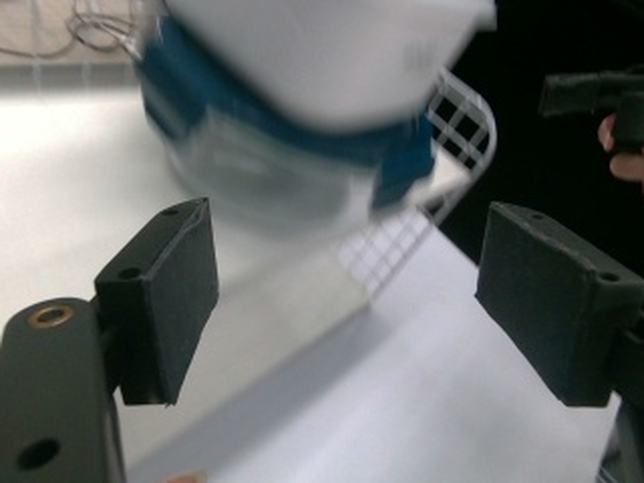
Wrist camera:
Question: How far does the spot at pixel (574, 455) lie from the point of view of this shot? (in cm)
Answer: 49.1 cm

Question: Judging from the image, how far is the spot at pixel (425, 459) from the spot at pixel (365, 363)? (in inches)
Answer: 4.2 in

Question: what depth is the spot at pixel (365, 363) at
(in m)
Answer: 0.458 m

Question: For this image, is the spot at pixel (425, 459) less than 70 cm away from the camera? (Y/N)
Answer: Y

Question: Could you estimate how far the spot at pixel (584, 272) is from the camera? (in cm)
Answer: 7.6 cm

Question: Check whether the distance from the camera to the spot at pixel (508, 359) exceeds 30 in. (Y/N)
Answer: N

